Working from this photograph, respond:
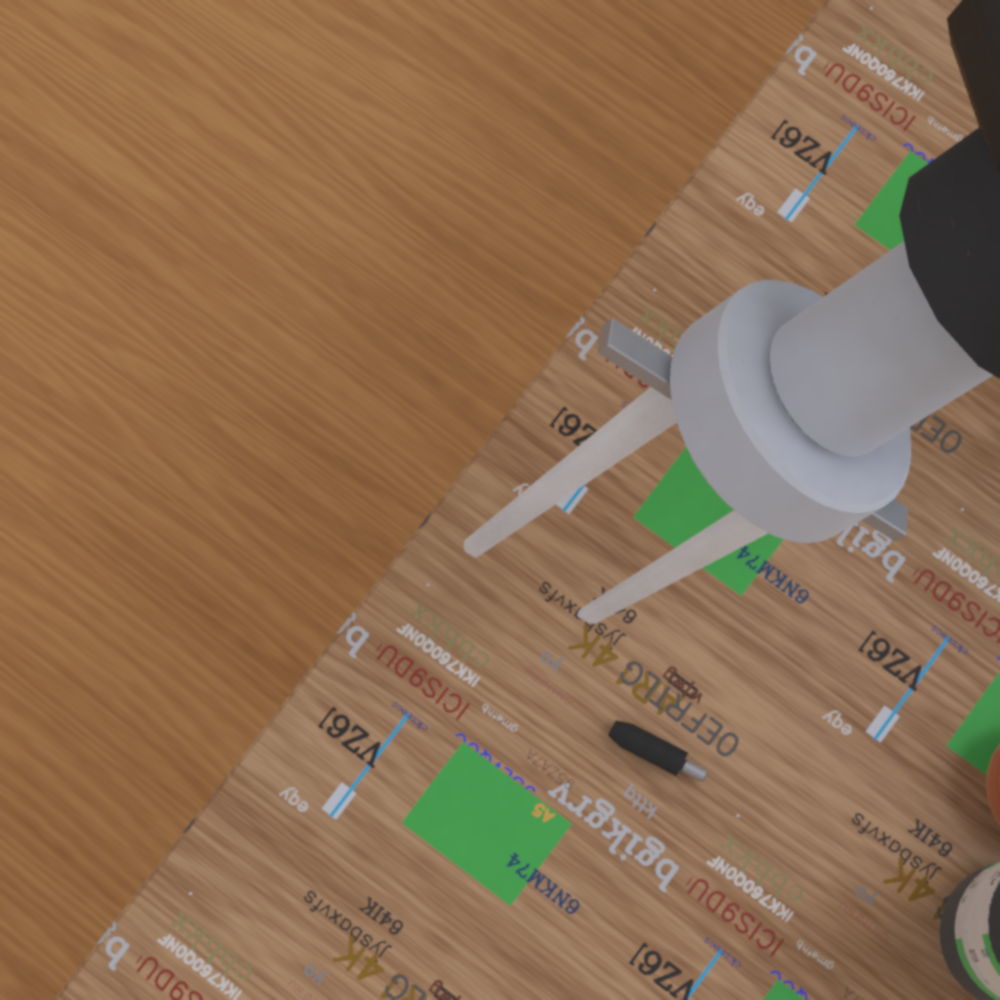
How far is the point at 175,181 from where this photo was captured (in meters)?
1.804

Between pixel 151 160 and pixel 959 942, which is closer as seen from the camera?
pixel 959 942

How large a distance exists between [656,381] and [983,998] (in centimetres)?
36.6

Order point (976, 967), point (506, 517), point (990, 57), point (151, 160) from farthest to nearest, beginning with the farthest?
point (151, 160)
point (976, 967)
point (506, 517)
point (990, 57)

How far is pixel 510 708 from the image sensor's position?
3.426 ft

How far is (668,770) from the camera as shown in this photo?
1.030 metres

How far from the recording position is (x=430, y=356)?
177.4 cm

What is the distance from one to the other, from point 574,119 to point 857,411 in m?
1.104

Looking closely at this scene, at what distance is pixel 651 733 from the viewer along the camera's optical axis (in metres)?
1.034

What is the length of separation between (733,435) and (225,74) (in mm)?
1150

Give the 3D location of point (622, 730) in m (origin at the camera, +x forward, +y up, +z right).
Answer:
(1.031, -0.096, 0.051)

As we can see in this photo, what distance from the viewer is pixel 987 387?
1068 millimetres

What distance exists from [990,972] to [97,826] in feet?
2.973

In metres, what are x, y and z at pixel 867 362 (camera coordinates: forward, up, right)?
(0.723, 0.040, 0.107)

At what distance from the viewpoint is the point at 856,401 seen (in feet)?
2.400

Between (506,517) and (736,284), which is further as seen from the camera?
(736,284)

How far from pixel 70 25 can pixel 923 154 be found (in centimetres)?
91.5

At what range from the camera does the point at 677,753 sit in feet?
3.375

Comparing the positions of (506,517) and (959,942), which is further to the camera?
(959,942)

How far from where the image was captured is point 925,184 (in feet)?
2.280

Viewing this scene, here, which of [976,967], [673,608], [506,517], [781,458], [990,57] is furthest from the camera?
[673,608]

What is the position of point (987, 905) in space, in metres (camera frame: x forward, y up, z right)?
(0.915, -0.149, 0.180)

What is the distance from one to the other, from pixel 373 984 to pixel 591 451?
1.050ft
